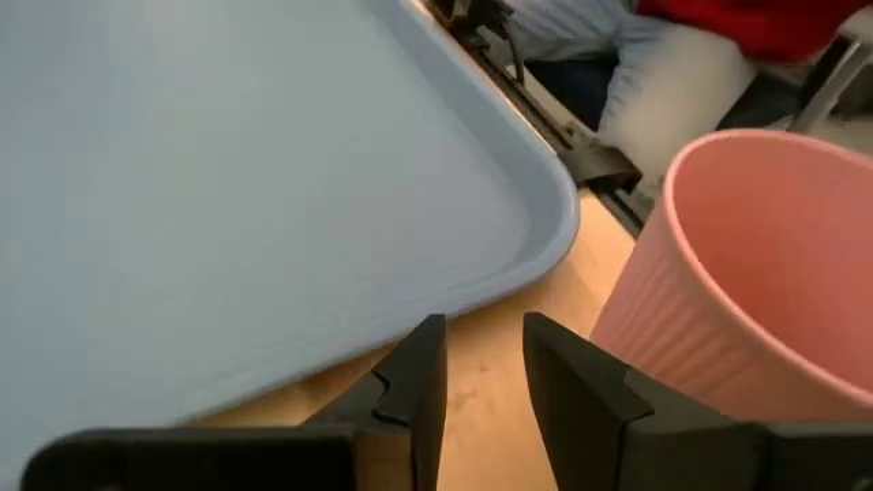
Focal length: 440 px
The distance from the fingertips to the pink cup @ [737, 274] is 0.100 m.
